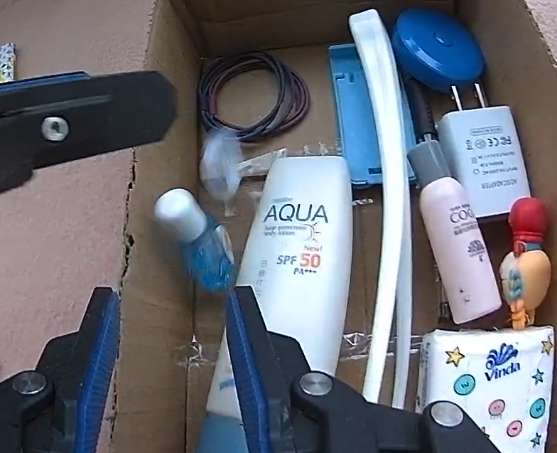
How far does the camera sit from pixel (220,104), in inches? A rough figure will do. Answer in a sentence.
Pixel (220,104) is at a depth of 9 in.

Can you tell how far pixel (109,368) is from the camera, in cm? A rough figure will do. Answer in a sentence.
The range from the camera to pixel (109,368) is 9 cm.

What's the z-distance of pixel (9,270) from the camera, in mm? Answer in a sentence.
Pixel (9,270) sits 222 mm from the camera.

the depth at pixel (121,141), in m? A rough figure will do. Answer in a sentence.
Pixel (121,141) sits 0.10 m from the camera.

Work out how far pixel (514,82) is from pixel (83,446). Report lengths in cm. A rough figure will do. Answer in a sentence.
Pixel (514,82) and pixel (83,446) are 21 cm apart.

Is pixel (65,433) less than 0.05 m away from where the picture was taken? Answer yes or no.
no

